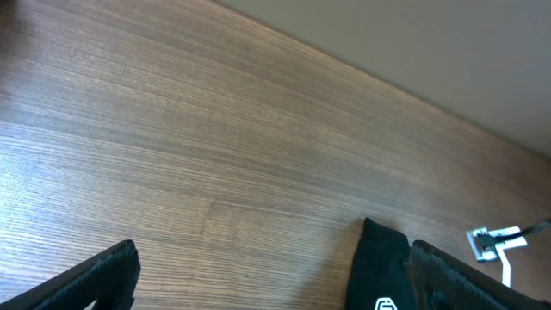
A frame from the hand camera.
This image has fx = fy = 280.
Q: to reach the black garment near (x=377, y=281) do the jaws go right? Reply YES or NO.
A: YES.
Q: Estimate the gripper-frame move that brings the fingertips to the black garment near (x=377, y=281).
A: 5.3 in right, 9.4 in down and 7.4 in forward.
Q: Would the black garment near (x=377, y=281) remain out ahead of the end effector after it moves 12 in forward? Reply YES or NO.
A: NO.
